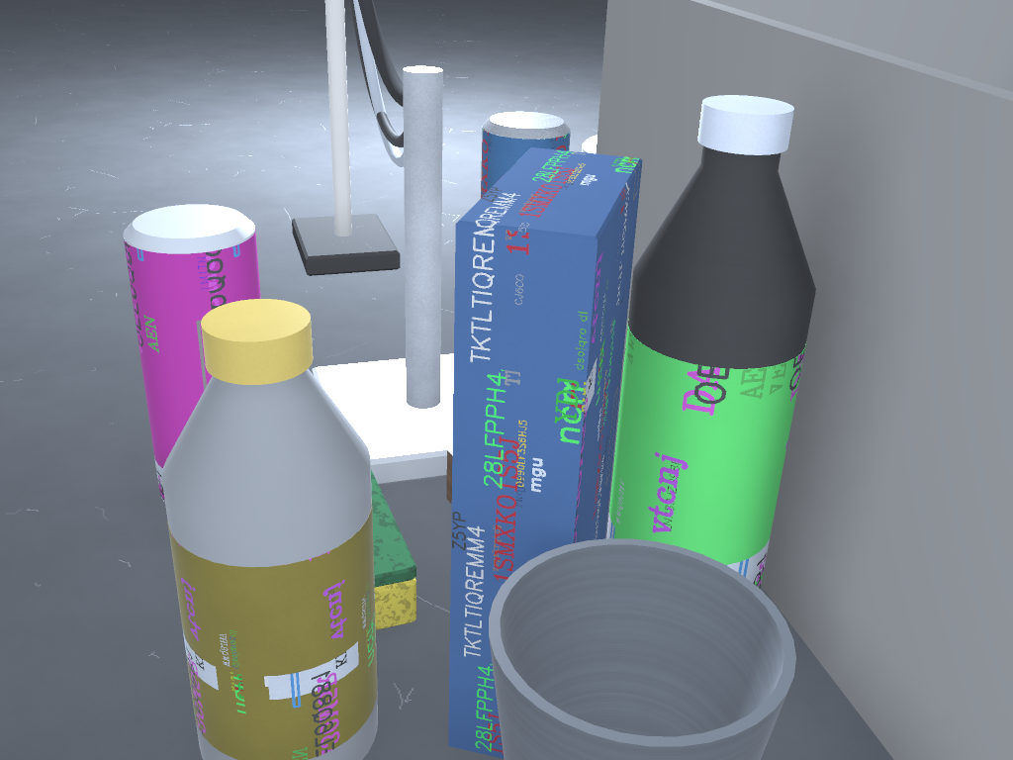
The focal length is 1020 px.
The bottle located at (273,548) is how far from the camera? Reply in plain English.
Measured from the camera, the bottle located at (273,548) is 285 mm away.
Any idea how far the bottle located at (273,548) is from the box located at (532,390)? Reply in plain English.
The real-world distance between the bottle located at (273,548) and the box located at (532,390) is approximately 85 mm.
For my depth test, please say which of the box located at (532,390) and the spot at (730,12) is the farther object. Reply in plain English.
As for the box located at (532,390) and the spot at (730,12), the farther away is the spot at (730,12).
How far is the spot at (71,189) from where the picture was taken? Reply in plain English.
The range from the camera to the spot at (71,189) is 896 mm.
